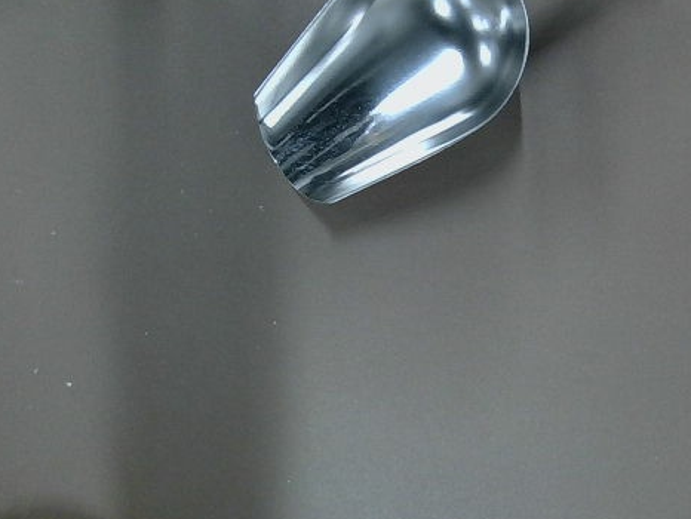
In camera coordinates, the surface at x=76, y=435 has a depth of 38.5 cm.
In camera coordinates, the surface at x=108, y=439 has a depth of 38.3 cm.
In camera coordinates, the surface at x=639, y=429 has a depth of 35.4 cm.
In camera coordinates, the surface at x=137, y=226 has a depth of 38.5 cm.
